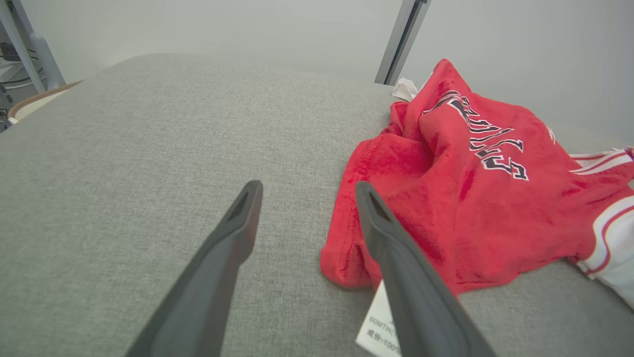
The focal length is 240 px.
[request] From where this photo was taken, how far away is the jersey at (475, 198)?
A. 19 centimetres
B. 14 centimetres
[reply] A
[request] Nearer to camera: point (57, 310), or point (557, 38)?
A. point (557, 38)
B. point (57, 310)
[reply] B
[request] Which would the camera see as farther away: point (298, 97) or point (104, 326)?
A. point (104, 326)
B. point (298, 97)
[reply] B
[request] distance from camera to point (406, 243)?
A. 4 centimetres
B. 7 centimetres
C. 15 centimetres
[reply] B
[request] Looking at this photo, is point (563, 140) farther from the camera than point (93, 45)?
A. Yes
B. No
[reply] B
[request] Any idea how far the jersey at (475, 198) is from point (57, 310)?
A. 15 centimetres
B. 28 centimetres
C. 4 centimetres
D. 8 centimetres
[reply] B
